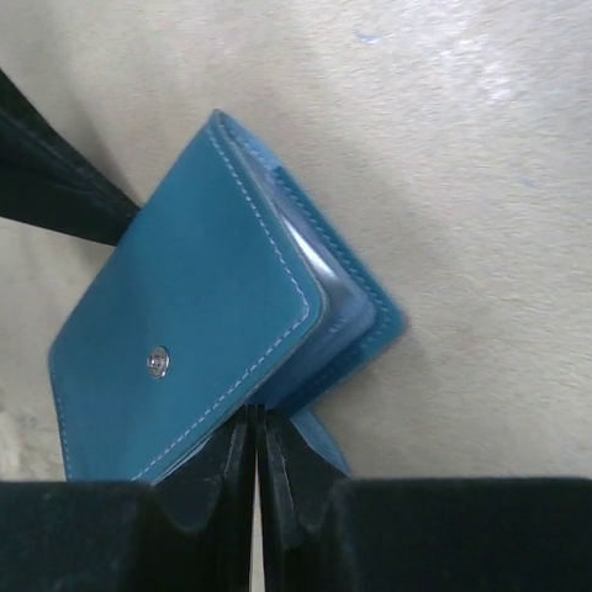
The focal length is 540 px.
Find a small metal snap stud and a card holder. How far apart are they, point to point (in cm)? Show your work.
Small metal snap stud: at (157, 358), depth ≈ 14.1 cm
Card holder: at (233, 313), depth ≈ 12.2 cm
Gap in the image plane ≈ 2.4 cm
Depth gap = 14.1 − 12.2 = 1.9 cm
Total distance = √(gap in the image plane² + depth gap²) = √(2.4² + 1.9²) = 3.1 cm
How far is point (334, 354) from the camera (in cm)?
13.4
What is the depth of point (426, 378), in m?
0.14
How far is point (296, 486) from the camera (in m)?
0.09
